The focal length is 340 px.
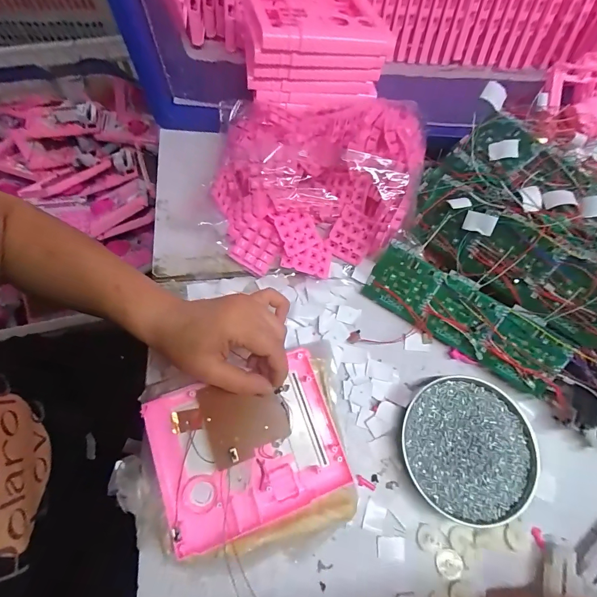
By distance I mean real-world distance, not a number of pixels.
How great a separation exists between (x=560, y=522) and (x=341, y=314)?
0.303 m

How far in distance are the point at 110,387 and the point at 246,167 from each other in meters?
0.311

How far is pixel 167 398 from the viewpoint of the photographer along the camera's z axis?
0.325 meters

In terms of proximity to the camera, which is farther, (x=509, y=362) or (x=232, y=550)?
(x=509, y=362)

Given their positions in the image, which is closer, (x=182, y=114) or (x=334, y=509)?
(x=334, y=509)

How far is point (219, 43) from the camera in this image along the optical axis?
53.9 centimetres

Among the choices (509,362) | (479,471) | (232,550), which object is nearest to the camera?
(232,550)

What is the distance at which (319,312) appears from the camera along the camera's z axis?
0.408m

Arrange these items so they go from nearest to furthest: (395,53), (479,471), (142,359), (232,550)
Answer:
(232,550) < (479,471) < (142,359) < (395,53)

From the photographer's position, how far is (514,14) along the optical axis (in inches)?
18.96

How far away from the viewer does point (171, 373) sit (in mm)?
377

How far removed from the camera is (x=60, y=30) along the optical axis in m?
1.454

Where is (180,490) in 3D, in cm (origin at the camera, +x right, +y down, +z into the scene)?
(-10.5, 17.1, 30.7)

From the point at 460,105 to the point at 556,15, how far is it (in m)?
0.158

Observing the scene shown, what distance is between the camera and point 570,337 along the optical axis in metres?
0.349

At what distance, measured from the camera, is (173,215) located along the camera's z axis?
441mm

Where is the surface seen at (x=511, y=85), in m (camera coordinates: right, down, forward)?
(0.324, -0.324, 0.522)

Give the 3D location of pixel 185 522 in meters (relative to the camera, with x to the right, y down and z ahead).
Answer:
(-0.098, 0.194, 0.298)

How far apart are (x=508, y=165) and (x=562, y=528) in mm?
382

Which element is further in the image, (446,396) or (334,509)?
(446,396)

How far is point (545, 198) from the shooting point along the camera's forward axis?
35.5 centimetres

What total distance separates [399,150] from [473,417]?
0.998ft

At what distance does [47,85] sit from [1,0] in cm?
83.7
